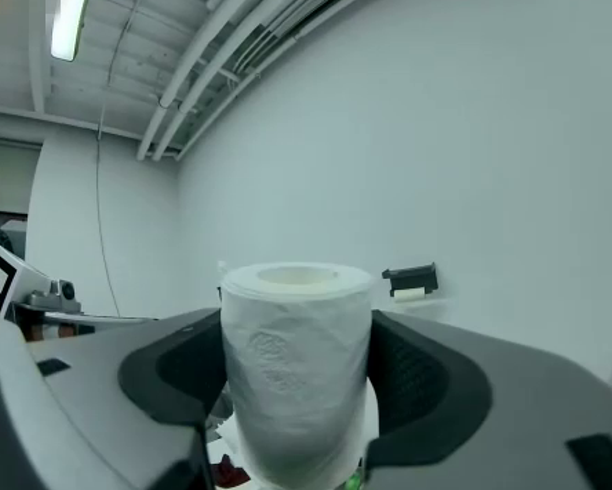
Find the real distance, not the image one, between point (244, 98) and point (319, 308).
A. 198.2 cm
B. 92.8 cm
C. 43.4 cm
A
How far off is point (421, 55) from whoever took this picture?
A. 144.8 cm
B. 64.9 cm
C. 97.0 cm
B
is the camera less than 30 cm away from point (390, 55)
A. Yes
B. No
B
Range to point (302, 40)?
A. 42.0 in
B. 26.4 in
A
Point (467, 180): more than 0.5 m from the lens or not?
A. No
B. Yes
B
